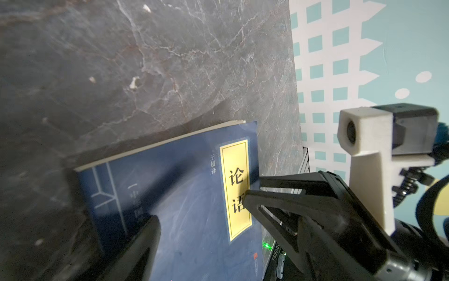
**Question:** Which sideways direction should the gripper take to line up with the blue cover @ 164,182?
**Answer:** Left.

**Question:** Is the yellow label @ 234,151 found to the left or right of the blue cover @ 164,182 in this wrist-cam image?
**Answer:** Right.

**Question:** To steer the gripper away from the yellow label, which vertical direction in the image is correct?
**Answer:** Down.

